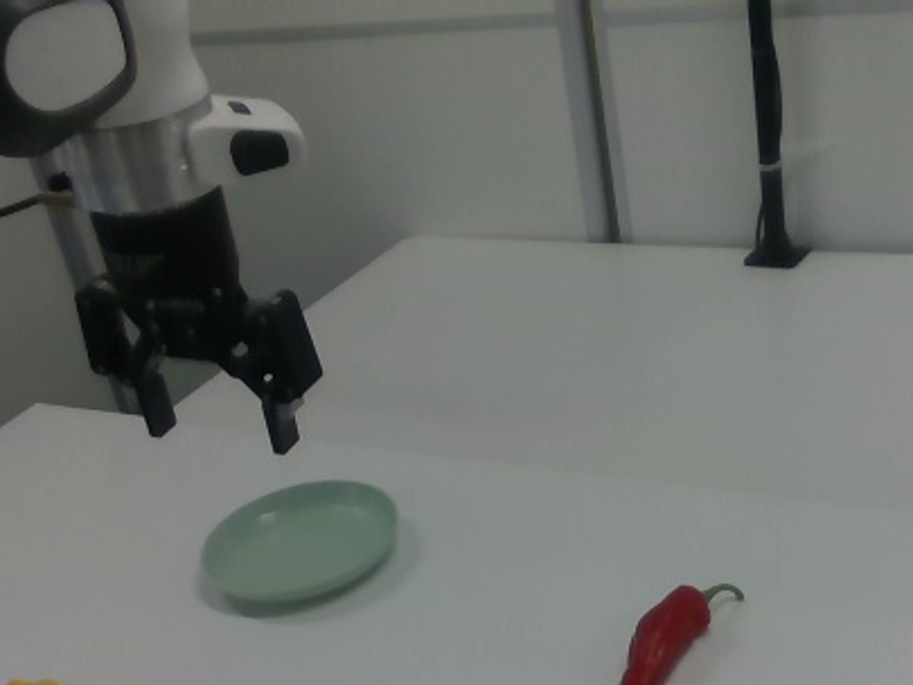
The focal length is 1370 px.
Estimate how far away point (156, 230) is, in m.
0.758
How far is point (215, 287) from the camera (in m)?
0.792
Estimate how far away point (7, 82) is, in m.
0.624
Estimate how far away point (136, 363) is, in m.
0.844
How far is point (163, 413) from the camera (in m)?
0.887
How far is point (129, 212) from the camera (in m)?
0.759
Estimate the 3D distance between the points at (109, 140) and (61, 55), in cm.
8.0
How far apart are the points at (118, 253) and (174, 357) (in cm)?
8.4
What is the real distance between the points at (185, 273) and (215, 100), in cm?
10.0
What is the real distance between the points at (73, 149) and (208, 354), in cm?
14.1
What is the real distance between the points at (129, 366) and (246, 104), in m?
0.181
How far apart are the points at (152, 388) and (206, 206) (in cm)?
14.6
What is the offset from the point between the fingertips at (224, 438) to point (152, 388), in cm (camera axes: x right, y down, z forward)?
-4.4, -3.1, -0.8
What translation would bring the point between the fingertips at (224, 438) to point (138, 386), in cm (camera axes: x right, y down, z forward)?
-4.9, -3.1, -1.8
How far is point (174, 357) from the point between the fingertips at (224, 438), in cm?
6.6
